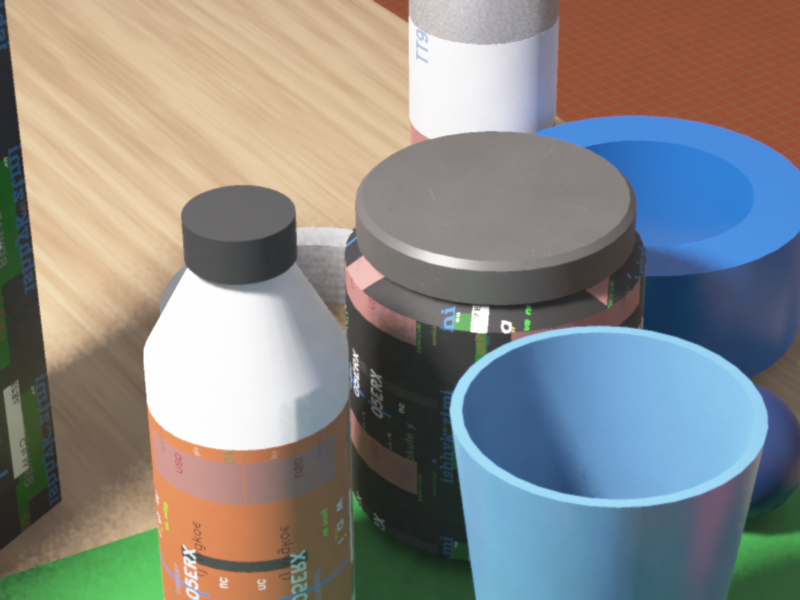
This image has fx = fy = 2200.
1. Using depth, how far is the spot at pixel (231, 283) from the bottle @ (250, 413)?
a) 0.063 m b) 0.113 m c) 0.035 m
c) 0.035 m
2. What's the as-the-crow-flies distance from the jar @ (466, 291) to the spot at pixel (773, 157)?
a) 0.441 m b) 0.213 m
b) 0.213 m
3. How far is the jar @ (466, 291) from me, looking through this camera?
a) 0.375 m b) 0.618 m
b) 0.618 m
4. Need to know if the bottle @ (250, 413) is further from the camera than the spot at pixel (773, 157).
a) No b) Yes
a) No
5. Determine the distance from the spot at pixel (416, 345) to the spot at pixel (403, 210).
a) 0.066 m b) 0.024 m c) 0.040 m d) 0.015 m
c) 0.040 m
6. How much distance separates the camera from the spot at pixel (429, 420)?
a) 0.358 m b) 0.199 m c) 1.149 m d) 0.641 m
d) 0.641 m
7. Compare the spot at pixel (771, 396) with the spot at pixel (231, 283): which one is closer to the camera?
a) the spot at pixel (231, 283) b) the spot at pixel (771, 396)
a) the spot at pixel (231, 283)
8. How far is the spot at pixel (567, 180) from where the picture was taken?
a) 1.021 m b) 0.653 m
b) 0.653 m
